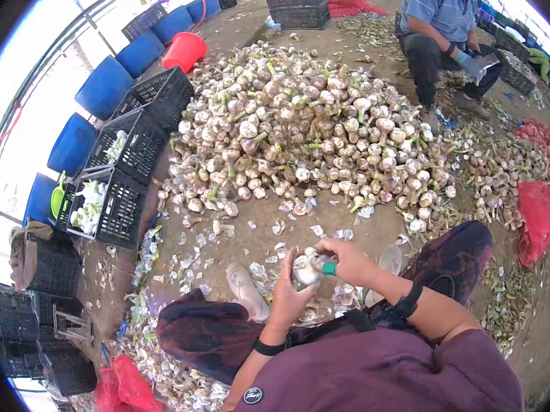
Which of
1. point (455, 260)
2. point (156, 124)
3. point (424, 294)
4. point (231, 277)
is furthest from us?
point (156, 124)

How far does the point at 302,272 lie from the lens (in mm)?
366

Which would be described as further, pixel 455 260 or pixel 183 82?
pixel 183 82

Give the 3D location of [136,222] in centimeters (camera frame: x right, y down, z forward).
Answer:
(-60.8, 7.0, 78.1)

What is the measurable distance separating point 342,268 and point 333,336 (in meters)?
0.12

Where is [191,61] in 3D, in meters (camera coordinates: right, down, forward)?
(-0.594, -1.016, 1.145)

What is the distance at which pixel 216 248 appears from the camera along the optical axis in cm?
81.8

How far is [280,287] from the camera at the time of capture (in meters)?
0.35

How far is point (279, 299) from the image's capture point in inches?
13.45

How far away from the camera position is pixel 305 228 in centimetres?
78.5

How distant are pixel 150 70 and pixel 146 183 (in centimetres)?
144.4

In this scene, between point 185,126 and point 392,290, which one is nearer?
point 392,290

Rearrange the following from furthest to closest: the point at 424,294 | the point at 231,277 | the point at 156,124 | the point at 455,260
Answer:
1. the point at 156,124
2. the point at 231,277
3. the point at 455,260
4. the point at 424,294

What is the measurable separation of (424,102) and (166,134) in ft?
4.28

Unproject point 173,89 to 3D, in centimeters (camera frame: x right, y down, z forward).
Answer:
(-51.5, -58.5, 85.7)

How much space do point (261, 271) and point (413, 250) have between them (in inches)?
22.92

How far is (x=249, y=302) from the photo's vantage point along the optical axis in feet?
2.00

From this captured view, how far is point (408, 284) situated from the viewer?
0.896ft

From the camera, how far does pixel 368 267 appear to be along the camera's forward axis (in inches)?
11.91

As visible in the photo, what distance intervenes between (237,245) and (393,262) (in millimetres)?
573

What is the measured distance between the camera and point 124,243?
29.67 inches

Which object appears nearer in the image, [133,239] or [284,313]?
[284,313]

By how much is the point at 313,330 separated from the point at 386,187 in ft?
1.91
